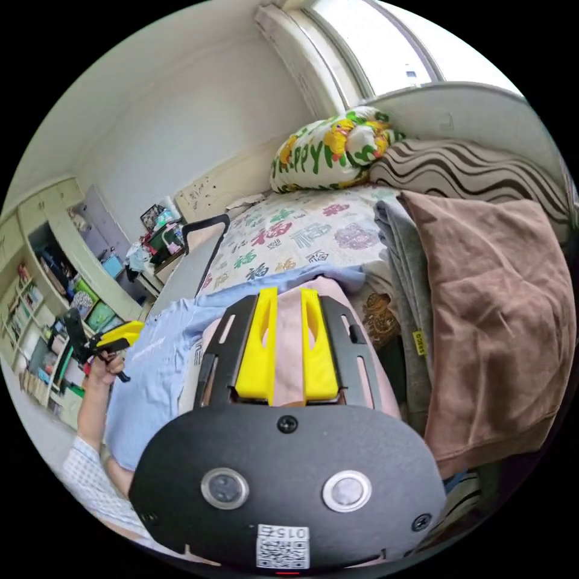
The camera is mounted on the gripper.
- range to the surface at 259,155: 157.3 cm
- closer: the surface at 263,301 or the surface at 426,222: the surface at 263,301
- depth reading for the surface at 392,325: 25.1 cm
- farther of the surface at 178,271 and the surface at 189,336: the surface at 178,271
